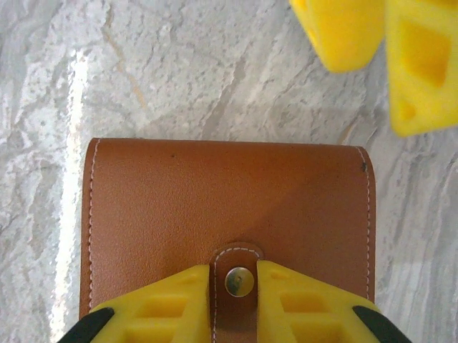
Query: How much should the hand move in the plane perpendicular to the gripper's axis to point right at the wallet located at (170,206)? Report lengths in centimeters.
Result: left 2.1 / up 2.1
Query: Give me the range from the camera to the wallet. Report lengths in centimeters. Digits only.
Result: 9.4
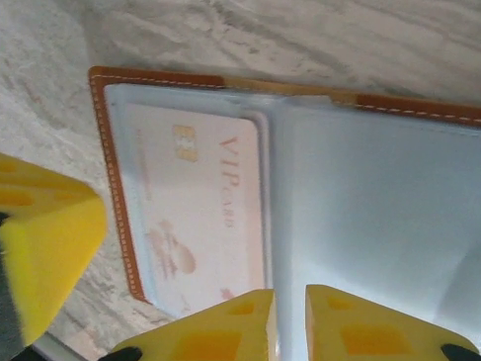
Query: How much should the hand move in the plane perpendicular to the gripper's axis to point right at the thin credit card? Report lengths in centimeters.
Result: left 2.9 / up 1.9
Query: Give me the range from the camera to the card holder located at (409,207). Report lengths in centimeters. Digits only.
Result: 9.1
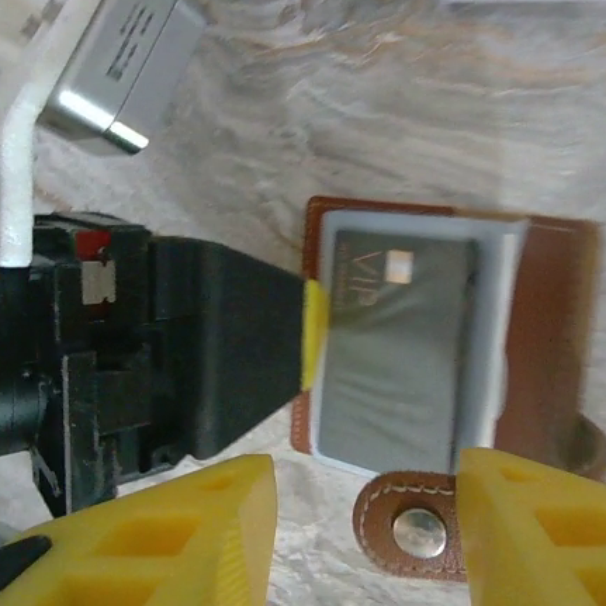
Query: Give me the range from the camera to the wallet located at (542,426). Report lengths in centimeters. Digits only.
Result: 18.2
